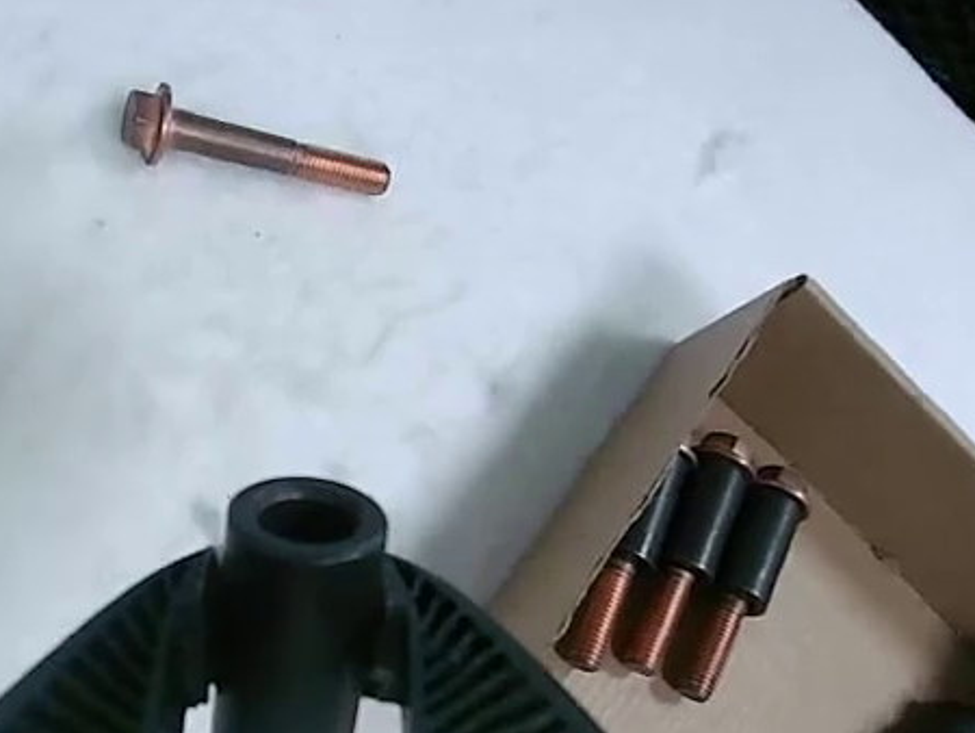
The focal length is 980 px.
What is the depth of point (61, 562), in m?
0.216
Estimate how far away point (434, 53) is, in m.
0.303
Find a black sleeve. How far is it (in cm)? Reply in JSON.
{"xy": [295, 636], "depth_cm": 12.0}
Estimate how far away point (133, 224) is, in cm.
24.8
